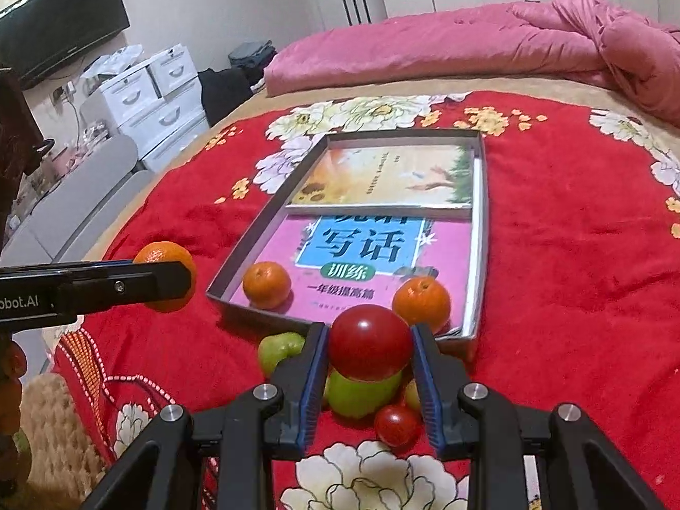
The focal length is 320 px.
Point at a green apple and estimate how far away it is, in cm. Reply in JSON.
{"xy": [282, 345], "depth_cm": 20.4}
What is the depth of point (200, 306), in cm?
28.1
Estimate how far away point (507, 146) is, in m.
0.37
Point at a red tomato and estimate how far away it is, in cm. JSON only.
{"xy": [370, 341], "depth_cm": 10.3}
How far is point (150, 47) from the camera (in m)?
1.27
